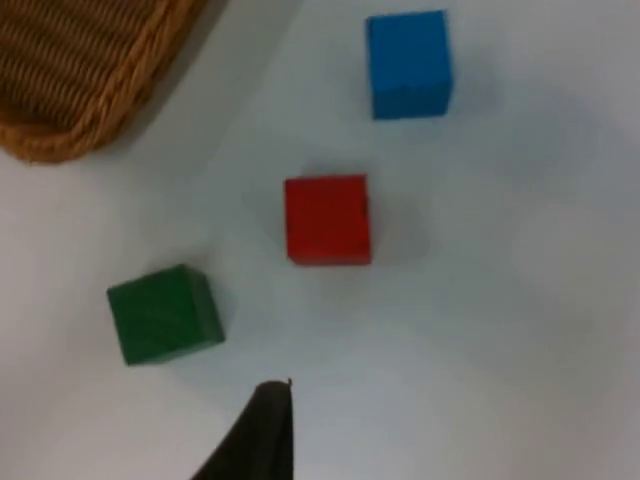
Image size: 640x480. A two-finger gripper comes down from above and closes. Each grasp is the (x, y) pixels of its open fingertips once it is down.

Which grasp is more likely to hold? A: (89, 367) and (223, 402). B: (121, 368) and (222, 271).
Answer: B

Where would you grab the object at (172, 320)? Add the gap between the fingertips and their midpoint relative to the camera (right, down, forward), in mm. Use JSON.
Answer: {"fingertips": [[134, 376], [209, 262]], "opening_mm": 85, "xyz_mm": [-92, 39, 386]}

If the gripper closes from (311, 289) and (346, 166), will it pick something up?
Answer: Yes

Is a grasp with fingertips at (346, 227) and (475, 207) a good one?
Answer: No

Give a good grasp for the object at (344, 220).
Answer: [[275, 230], [385, 225]]

